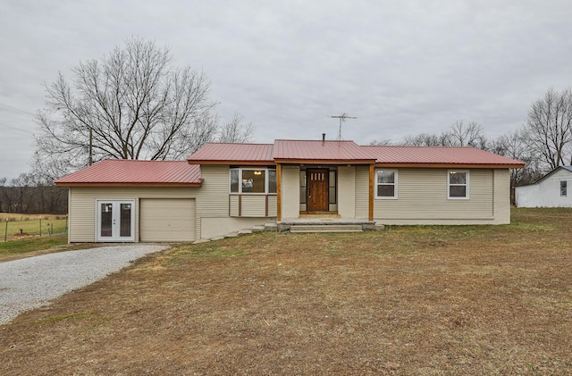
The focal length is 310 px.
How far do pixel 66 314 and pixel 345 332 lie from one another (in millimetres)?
3951

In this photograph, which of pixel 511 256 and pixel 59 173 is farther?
pixel 59 173

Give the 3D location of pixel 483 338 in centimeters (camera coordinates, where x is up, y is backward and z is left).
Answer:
(-159, -327, -208)

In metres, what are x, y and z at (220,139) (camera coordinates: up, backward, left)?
(4.60, -29.66, 6.26)

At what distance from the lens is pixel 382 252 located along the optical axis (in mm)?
8227

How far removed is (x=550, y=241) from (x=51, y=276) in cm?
1341

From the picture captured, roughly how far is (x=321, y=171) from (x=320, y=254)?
659 cm

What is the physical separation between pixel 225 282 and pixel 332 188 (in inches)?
360

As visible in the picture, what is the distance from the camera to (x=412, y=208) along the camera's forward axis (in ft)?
45.2

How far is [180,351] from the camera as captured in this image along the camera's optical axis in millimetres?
3195

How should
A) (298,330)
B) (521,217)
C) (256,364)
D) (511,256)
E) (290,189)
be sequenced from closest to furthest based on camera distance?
(256,364) → (298,330) → (511,256) → (290,189) → (521,217)

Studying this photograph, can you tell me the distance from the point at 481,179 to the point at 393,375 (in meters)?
13.8

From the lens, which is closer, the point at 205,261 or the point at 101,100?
the point at 205,261

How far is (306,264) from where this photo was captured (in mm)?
7066

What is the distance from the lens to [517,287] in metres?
4.95

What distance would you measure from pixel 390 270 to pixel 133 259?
6911mm

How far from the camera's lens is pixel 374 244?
939 centimetres

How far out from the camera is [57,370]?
2881mm

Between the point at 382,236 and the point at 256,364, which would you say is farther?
the point at 382,236

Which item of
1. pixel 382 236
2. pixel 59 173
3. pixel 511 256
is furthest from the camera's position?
pixel 59 173

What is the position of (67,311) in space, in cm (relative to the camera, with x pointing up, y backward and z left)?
(-185, -466, 327)

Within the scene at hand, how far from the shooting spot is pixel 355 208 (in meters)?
13.5

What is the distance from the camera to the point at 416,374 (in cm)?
264
